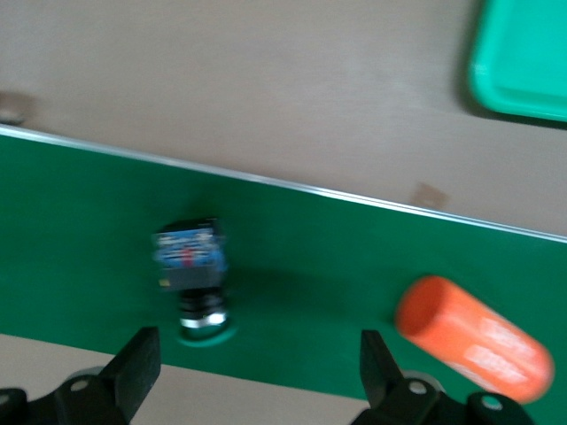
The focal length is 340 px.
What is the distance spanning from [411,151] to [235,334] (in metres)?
0.202

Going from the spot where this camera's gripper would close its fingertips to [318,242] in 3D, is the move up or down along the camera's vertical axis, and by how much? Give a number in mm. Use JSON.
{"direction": "up", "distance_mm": 40}

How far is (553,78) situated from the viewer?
0.877 feet

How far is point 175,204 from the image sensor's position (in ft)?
0.755

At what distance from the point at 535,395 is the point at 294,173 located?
0.236 metres

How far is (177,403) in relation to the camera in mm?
345

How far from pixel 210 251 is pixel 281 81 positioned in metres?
0.150

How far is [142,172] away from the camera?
0.225 metres

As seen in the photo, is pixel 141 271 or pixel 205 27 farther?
pixel 205 27

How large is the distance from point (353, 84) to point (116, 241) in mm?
214

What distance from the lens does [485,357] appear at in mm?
228

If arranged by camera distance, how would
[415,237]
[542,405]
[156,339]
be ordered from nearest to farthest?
[156,339] < [415,237] < [542,405]

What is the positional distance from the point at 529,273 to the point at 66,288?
328 millimetres

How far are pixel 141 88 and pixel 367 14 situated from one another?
0.617 ft

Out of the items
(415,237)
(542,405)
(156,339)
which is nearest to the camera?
(156,339)

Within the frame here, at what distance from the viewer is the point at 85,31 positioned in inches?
10.54

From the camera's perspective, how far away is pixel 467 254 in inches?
9.27

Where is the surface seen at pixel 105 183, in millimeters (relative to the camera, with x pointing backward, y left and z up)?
(-228, 120, 20)

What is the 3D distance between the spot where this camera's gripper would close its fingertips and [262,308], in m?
0.083

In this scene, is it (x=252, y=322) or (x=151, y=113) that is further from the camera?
(x=151, y=113)

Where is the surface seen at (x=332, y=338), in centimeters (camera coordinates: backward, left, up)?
(-25.0, -3.4, -9.1)

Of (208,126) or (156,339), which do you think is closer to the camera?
(156,339)

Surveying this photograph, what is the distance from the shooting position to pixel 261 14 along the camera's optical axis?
0.862 feet

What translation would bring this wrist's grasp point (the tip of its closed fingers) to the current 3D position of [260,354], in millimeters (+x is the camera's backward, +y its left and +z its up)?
(-90, 8, -45)

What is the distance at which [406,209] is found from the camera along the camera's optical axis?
23.1 cm

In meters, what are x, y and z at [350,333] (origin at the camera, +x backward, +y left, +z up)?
(-0.249, -0.047, -0.087)

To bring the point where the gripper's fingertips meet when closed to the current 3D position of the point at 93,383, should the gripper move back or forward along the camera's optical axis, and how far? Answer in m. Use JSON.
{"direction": "back", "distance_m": 0.058}
